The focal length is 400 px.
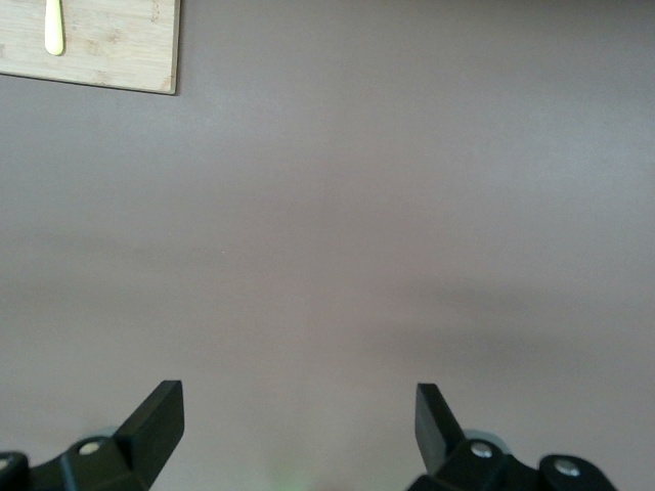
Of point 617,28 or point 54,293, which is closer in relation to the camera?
point 617,28

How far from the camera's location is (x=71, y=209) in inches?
23.47

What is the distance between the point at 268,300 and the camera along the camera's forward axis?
616 mm

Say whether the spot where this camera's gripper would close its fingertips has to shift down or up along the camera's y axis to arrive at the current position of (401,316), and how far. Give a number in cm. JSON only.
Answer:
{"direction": "down", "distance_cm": 4.9}

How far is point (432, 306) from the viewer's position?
61.3cm

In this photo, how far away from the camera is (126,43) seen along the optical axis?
54.1cm

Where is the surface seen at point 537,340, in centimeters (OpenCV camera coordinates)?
(32.7, 14.7, 61.9)

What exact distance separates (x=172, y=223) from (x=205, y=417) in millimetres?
327

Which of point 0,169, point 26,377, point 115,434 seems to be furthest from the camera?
point 26,377

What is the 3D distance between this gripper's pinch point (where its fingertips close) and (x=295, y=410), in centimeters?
53.2

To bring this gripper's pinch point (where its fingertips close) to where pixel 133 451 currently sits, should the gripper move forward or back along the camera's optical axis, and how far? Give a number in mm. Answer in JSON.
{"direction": "back", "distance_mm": 50}

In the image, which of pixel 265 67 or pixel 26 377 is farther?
pixel 26 377

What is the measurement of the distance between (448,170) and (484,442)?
20.16 inches

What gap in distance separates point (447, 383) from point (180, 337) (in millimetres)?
435

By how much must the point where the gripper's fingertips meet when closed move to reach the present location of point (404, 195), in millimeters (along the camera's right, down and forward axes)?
(121, -135, 419)

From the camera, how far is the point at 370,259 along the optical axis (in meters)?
0.602

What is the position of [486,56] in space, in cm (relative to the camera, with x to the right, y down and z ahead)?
(21.7, -26.4, 54.4)

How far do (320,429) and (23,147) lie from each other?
2.078ft

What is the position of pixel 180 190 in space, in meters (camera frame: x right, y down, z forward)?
(-0.223, -0.084, 0.588)

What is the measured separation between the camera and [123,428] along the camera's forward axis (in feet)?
0.383

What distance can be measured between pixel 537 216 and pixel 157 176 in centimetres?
56.8

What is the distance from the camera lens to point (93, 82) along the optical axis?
0.554 metres

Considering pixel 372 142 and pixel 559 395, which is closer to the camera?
pixel 372 142

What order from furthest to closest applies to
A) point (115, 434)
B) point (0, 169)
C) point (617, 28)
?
point (0, 169) → point (617, 28) → point (115, 434)

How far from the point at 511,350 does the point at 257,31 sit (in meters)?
0.608

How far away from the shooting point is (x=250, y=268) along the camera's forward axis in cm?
60.8

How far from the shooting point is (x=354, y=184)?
0.582 metres
